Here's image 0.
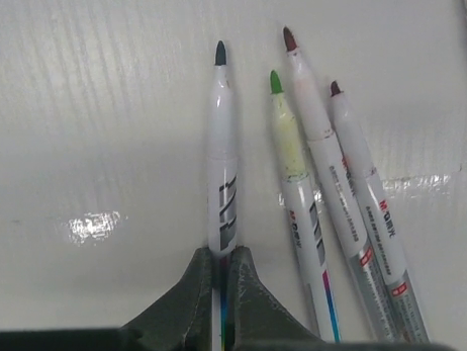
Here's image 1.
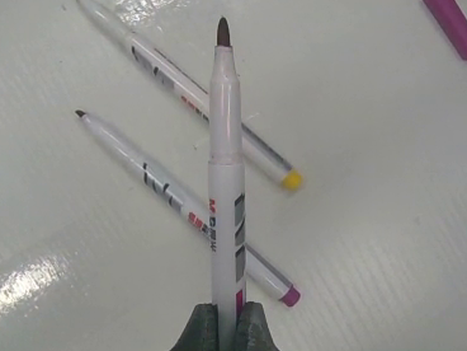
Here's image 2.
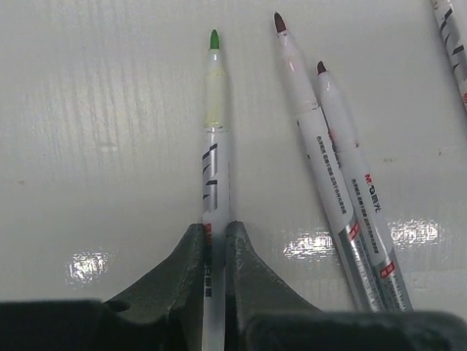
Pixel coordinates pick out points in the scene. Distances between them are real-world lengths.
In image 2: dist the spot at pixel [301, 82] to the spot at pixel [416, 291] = 9.8 cm
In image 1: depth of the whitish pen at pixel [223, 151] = 12.6 cm
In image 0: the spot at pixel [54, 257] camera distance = 14.8 cm
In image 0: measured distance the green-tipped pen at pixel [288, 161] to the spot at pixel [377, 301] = 6.7 cm
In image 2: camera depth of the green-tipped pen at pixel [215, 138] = 13.6 cm
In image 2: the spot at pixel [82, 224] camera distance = 15.0 cm
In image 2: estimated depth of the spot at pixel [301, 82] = 13.3 cm
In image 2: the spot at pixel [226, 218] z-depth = 14.1 cm
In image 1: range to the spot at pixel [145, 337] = 22.3 cm
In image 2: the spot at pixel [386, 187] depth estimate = 14.7 cm
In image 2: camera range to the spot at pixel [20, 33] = 13.6 cm
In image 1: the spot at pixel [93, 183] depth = 22.5 cm
